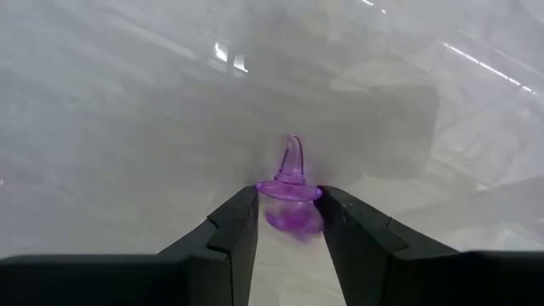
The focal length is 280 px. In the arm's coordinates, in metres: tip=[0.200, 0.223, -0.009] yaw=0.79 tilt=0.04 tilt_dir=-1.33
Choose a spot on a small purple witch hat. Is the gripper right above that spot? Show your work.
Small purple witch hat: pixel (290, 173)
Where the gripper would land: (295, 199)
Error right in the picture ≈ -0.003 m
Error up in the picture ≈ 0.014 m
Picture right, in the arm's axes = (cos(yaw), sin(yaw)) = (cos(0.79), sin(0.79)) = (0.704, 0.710)
Picture up, in the arm's axes = (-sin(yaw), cos(yaw)) = (-0.710, 0.704)
Move = error right * picture right + error up * picture up = -0.003 * (0.704, 0.710) + 0.014 * (-0.710, 0.704) = (-0.012, 0.008) m
Goal = tip + move = (0.200, 0.223) + (-0.012, 0.008) = (0.188, 0.231) m
Length of the move = sqrt((-0.012)^2 + 0.008^2) = 0.014 m
Lined up (within 0.02 m)? 0.014 < 0.02, so yes
